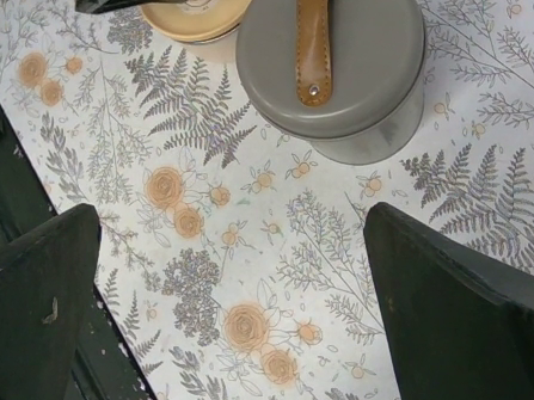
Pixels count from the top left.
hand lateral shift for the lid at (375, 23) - 8 centimeters right.
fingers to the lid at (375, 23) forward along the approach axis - 15 centimeters.
